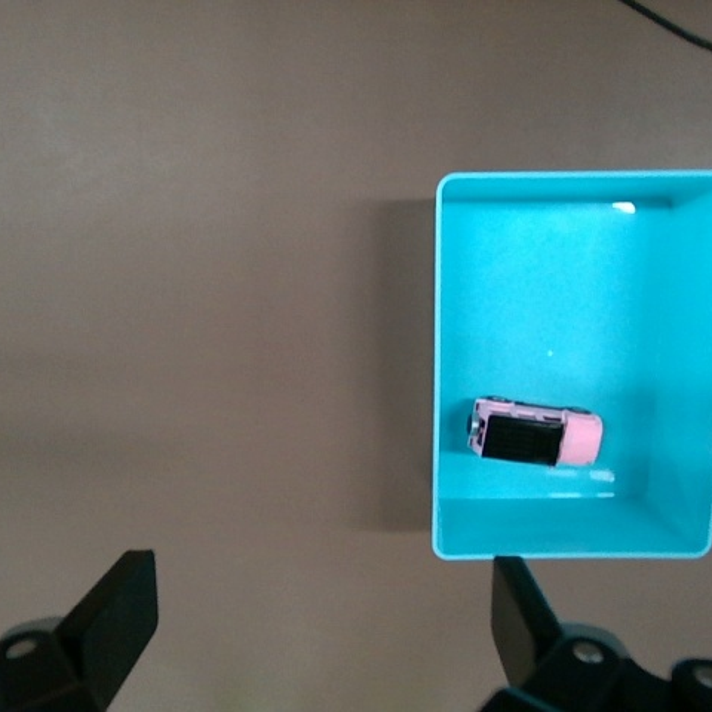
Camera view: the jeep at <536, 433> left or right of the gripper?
right
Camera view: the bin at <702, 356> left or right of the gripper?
right
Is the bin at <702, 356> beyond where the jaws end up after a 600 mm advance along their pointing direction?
Nope.
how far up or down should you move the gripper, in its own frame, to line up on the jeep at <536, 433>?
Go 4.9 cm down.
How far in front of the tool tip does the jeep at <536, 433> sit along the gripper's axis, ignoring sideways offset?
Looks like 34.7 cm.
